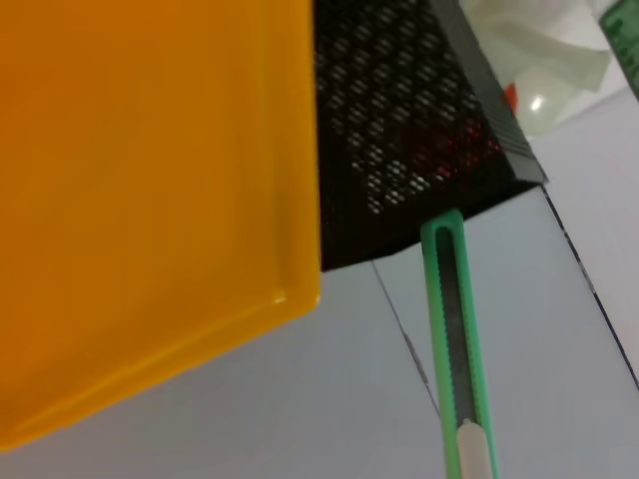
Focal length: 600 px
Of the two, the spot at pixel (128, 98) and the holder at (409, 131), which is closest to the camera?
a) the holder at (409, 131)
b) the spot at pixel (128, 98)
b
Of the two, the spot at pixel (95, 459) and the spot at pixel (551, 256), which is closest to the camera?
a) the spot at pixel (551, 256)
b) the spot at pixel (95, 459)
b
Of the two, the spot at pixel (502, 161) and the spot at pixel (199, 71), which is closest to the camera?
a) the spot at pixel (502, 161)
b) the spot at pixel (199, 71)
b
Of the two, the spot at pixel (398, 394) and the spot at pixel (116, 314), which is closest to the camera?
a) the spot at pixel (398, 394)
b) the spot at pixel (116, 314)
b
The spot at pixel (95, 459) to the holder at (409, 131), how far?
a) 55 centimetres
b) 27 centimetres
b
